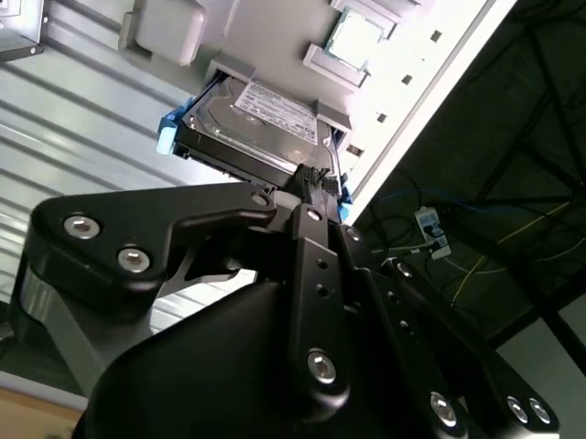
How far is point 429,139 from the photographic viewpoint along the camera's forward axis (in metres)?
1.184

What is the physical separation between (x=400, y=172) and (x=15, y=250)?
1.102m

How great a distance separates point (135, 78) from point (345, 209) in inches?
9.72

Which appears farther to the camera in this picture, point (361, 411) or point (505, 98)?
point (505, 98)

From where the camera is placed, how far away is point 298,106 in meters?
0.301

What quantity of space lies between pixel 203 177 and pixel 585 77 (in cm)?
123.3

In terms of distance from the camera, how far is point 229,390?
60mm

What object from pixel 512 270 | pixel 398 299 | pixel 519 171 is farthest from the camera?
pixel 512 270

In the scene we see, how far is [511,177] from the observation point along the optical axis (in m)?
1.227

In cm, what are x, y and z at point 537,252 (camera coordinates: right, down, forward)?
(94.7, 13.6, 137.9)

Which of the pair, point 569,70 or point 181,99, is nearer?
point 181,99

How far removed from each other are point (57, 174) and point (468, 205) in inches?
47.93

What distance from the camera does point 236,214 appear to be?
0.102 meters

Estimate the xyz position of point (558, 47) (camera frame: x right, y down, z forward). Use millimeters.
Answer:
(760, -487, 1022)

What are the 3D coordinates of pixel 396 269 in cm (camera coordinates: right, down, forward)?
(3.4, 1.7, 11.7)

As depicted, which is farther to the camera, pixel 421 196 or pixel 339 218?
pixel 421 196

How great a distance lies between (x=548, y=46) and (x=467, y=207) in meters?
0.534

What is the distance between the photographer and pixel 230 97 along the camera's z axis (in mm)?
243

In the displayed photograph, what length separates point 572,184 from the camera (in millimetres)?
930

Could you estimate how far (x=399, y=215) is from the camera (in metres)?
1.343

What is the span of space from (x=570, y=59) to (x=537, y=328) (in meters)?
1.042

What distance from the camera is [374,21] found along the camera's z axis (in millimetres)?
283

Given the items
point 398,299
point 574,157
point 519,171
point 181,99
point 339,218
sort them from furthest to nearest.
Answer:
point 519,171, point 574,157, point 181,99, point 339,218, point 398,299
